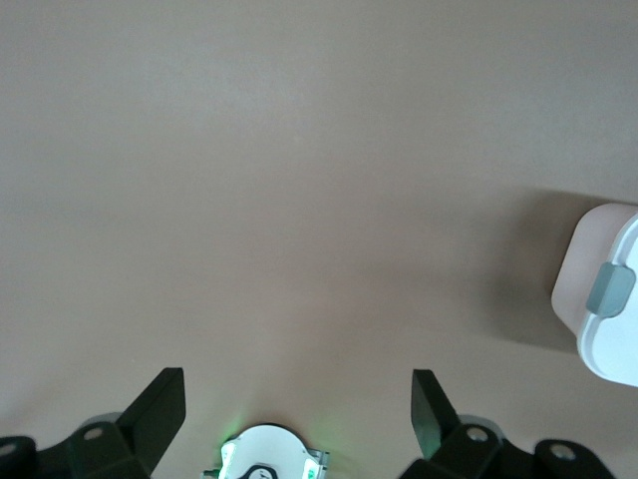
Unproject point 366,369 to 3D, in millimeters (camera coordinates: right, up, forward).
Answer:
(79, -224, 686)

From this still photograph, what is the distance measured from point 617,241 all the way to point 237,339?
58.0cm

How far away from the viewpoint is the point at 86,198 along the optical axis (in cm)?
64.6

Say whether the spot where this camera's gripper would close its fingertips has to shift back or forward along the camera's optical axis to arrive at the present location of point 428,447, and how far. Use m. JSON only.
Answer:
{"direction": "back", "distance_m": 0.041}

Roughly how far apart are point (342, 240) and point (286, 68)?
0.904 feet

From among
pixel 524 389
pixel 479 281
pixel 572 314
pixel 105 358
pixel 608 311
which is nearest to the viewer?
pixel 608 311

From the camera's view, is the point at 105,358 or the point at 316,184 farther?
the point at 105,358

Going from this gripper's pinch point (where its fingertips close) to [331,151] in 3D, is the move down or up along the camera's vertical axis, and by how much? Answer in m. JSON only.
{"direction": "up", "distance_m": 0.205}

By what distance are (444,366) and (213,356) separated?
0.412m

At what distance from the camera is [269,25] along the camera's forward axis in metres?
0.556

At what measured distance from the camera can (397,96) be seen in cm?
56.7

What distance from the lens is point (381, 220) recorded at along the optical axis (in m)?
0.616

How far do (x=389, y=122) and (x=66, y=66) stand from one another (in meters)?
0.506

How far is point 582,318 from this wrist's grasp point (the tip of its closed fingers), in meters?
0.475

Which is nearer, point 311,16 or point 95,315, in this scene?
point 311,16

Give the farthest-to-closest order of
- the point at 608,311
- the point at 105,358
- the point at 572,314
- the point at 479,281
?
the point at 105,358
the point at 479,281
the point at 572,314
the point at 608,311

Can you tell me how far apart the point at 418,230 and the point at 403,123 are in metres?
0.166

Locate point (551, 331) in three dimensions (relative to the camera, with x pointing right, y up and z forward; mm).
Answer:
(383, -147, 640)

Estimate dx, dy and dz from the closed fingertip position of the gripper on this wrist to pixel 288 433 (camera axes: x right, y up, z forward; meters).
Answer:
(-0.053, -0.296, 0.562)

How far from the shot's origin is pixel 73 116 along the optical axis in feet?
2.008

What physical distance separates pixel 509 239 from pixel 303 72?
0.408 m

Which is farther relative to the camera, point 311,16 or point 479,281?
point 479,281

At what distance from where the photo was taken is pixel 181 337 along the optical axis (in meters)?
0.700

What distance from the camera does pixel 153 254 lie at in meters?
0.663

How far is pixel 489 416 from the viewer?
690 millimetres

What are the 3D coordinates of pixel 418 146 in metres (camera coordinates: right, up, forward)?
(0.145, 0.147, 0.583)

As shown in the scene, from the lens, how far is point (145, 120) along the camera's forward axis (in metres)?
0.605
